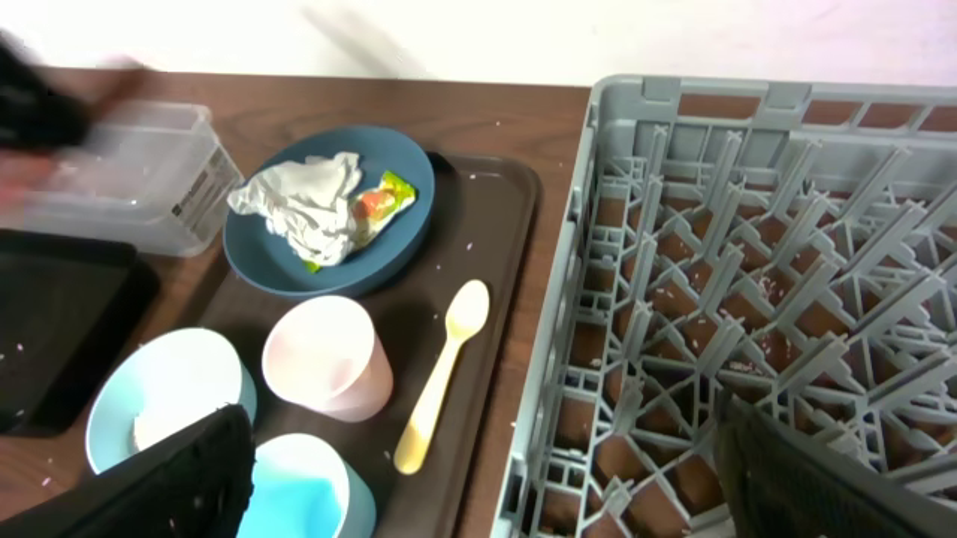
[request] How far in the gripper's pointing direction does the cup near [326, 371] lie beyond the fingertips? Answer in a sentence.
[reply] The gripper's remaining advance to be level with the cup near [326, 371] is 9 in.
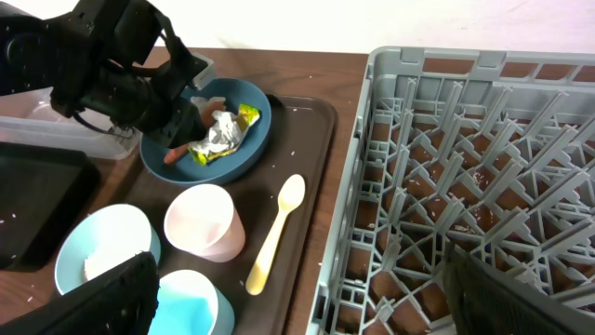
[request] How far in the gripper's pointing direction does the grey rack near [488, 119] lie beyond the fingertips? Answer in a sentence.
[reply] The gripper's remaining advance to be level with the grey rack near [488, 119] is 13 in.
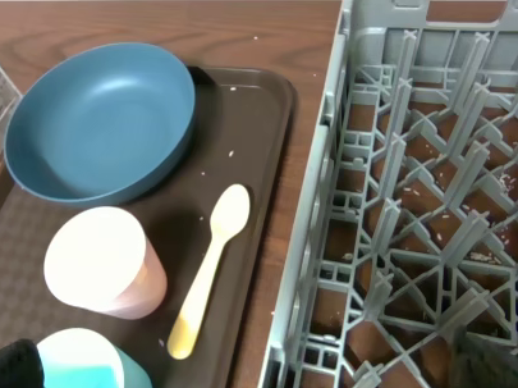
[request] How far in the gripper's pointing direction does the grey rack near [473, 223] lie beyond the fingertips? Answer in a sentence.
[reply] The gripper's remaining advance to be level with the grey rack near [473, 223] is 7 in.
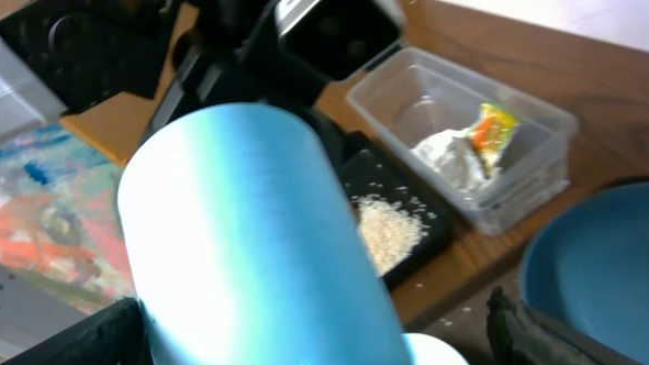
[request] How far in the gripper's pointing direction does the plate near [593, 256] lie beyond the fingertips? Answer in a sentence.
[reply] The gripper's remaining advance to be level with the plate near [593, 256] is 8 in.
